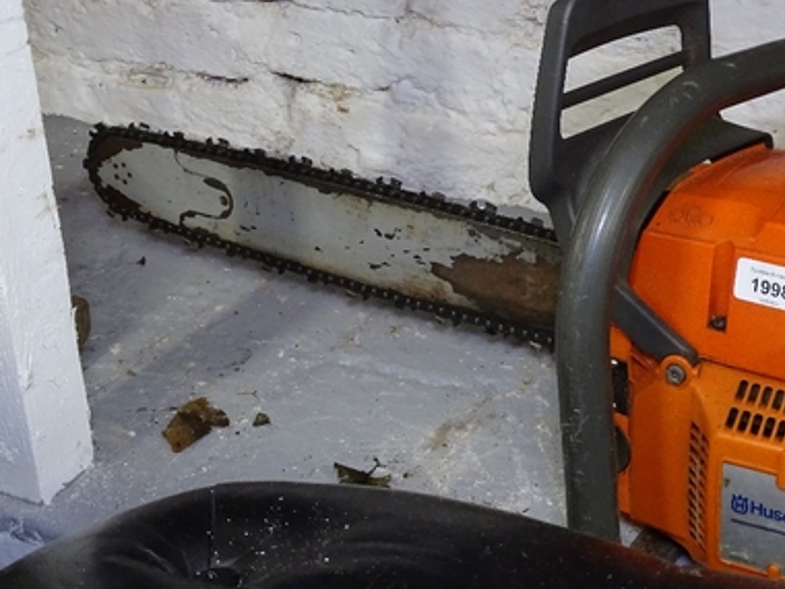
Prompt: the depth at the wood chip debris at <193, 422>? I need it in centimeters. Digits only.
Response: 131.3

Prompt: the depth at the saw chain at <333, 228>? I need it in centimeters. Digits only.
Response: 144.1

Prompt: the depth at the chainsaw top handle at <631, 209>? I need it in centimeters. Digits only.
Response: 97.6

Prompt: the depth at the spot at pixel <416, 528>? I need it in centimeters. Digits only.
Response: 79.9

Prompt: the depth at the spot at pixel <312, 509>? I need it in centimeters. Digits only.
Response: 81.4

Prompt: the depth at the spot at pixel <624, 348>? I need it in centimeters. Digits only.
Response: 108.8

